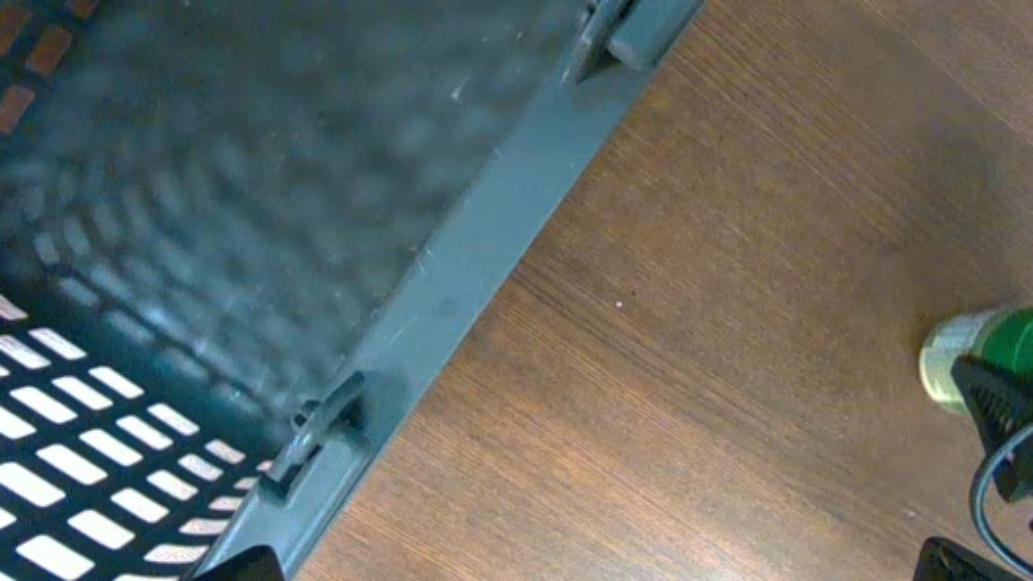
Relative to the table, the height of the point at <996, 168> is 0.0 centimetres.
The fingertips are 31.5 centimetres off the table.
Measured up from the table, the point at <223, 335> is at 3.0 centimetres.
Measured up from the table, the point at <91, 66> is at 3.1 centimetres.
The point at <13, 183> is 3.5 centimetres above the table.
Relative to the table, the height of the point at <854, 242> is 0.0 centimetres.
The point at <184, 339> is 3.0 centimetres above the table.
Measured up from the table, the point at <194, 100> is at 3.1 centimetres.
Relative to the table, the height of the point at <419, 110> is 3.1 centimetres.
